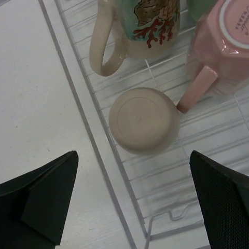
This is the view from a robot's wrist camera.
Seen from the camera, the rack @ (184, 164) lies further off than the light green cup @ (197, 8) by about 6.1 cm.
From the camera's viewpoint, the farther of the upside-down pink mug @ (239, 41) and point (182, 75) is point (182, 75).
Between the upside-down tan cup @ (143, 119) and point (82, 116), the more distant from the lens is point (82, 116).
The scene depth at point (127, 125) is 16.9 cm.
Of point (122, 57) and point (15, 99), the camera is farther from point (15, 99).
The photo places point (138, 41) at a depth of 22.7 cm.
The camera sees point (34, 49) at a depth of 36.1 cm.
